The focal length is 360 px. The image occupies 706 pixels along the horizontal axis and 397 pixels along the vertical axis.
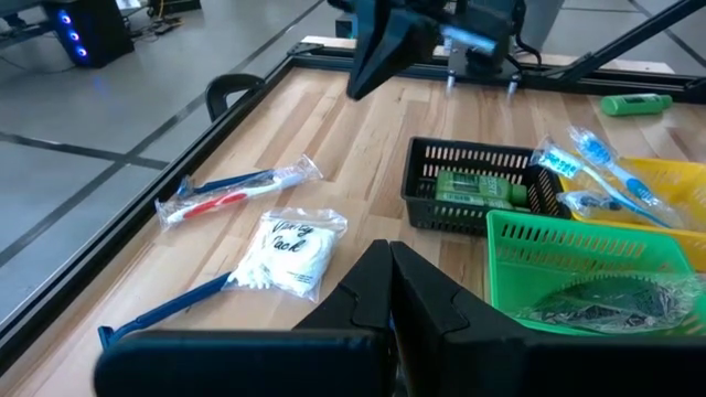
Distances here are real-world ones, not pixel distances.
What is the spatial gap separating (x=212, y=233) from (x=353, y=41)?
0.603 meters

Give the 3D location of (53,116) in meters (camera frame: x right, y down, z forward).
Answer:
(-2.016, -0.568, 2.361)

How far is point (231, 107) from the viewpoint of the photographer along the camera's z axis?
1.845ft

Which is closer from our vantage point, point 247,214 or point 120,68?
point 247,214

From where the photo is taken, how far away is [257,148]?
19.89 inches

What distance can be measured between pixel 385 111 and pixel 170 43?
3611 millimetres

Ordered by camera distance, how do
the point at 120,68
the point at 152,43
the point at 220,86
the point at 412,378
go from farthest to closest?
the point at 152,43
the point at 120,68
the point at 220,86
the point at 412,378

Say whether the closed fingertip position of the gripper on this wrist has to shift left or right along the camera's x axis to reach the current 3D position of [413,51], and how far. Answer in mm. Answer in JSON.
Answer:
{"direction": "right", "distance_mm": 39}

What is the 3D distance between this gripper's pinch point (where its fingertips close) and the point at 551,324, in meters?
0.194

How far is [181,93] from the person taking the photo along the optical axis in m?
2.591

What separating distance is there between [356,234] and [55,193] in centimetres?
203.5

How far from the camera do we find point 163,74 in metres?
2.849

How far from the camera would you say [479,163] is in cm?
41.9

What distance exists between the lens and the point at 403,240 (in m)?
0.374

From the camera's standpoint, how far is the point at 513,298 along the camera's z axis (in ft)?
1.041

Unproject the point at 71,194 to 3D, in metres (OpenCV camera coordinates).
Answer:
(-1.407, -0.033, 1.751)

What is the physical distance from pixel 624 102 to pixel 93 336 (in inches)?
29.21

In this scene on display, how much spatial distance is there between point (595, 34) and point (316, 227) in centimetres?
389.9

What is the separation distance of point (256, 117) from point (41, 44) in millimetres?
4066

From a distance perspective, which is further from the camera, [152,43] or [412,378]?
[152,43]

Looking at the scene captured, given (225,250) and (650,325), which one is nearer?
(650,325)

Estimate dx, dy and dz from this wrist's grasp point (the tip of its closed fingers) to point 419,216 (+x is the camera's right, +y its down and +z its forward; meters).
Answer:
(0.056, -0.003, 0.256)

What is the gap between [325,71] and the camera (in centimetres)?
70.4

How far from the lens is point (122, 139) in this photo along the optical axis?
212.8 centimetres

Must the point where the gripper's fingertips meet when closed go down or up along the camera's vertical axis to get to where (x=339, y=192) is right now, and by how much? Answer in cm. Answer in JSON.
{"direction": "up", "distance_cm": 3.0}

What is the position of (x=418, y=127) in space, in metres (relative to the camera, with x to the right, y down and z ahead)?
(0.096, -0.113, 0.544)

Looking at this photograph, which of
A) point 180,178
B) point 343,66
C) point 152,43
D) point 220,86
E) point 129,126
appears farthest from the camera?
point 152,43
